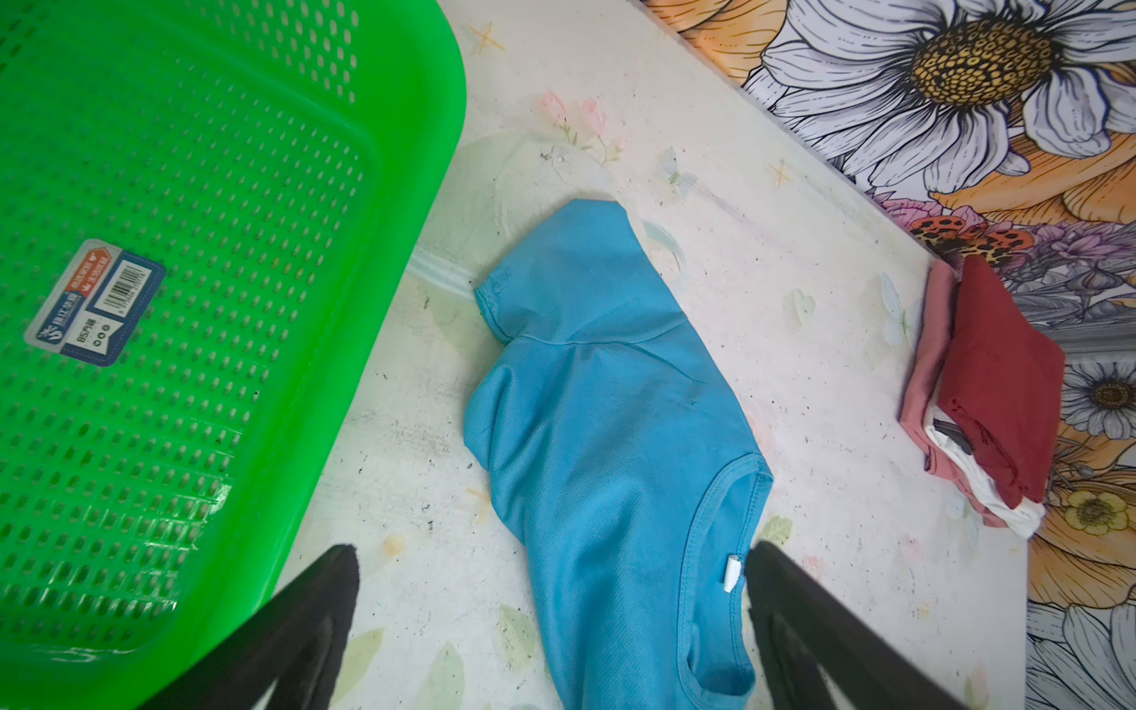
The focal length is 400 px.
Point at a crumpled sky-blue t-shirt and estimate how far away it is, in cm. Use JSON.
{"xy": [602, 431], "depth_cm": 27.9}
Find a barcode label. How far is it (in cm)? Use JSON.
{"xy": [92, 300], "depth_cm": 20.3}
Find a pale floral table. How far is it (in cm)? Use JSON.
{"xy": [793, 380], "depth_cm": 40.7}
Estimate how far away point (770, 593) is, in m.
0.09
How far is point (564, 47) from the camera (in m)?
0.34
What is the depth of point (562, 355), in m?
0.28
